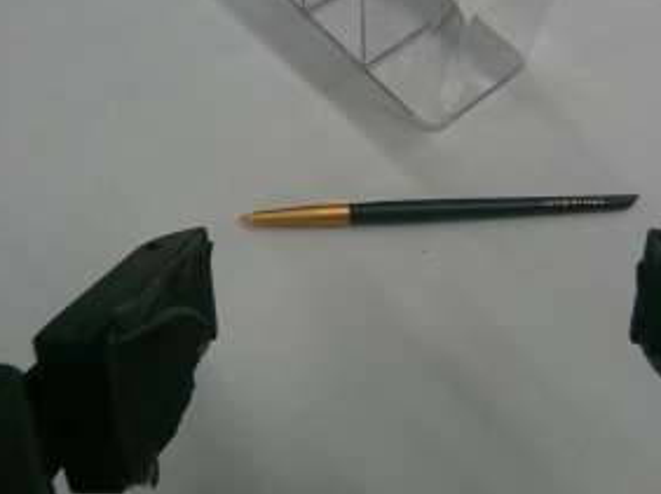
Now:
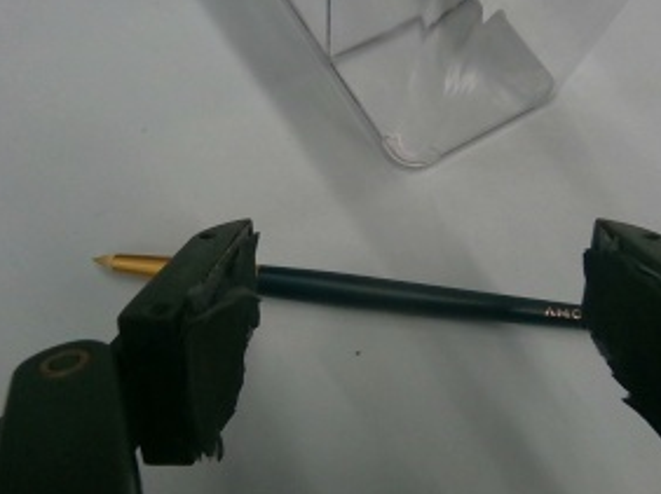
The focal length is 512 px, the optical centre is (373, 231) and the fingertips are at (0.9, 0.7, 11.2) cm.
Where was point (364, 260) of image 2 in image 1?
[417, 193]
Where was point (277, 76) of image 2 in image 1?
[328, 84]
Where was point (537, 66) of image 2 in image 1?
[508, 47]
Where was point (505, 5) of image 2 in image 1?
[477, 10]
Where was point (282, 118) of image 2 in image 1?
[339, 111]
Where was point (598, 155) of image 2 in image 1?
[564, 101]
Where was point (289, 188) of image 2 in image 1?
[352, 154]
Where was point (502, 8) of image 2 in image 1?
[476, 12]
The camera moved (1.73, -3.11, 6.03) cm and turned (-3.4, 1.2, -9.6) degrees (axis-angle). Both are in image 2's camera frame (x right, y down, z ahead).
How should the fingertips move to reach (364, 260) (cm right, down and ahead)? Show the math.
Same point in image 1: (417, 193)
Lens distortion: small
Without the rotation = (417, 193) rotated by (3.4, -1.2, 9.6) degrees = (415, 170)
Disparity in y = 170 - 260 = -90 px
Pixels from centre = 170 - 231 = -61 px
Depth = (focal length × move down - pixels from centre × move ahead) / disparity = (512 × (-3.11) - (-61) × 6.03) / (-90) = (-1592.32 - (-367.83)) / (-90) = -1224.49 / (-90) = 13.6 cm
Right of the camera = (x - centre x) × depth / focal length = (364 - 373) × 13.6 / 512 = -0.2 cm
Down from the camera = (y - centre y) × depth / focal length = (260 - 231) × 13.6 / 512 = 0.8 cm
From the fingertips = (right, down, depth) - fingertips = (-0.2, 0.8, 13.6) - (0.9, 0.7, 11.2) = (-1.1, 0.1, 2.4) cm
Between the fingers? no
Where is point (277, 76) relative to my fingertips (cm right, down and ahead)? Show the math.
Same point in image 1: (328, 84)
Lens distortion: small
Without the rotation = (328, 84) rotated by (3.4, -1.2, 9.6) degrees = (345, 44)
Disparity in x = 345 - 277 = 68 px
Pixels from centre = 345 - 373 = -28 px
Depth = (focal length × move right - pixels from centre × move ahead) / disparity = (512 × 1.73 - (-28) × 6.03) / 68 = (885.76 - (-168.84)) / 68 = 1054.6 / 68 = 15.5 cm
Right of the camera = (x - centre x) × depth / focal length = (277 - 373) × 15.5 / 512 = -2.9 cm
Down from the camera = (y - centre y) × depth / focal length = (76 - 231) × 15.5 / 512 = -4.7 cm
From the fingertips = (right, down, depth) - fingertips = (-2.9, -4.7, 15.5) - (0.9, 0.7, 11.2) = (-3.8, -5.4, 4.3) cm
Between the fingers? no
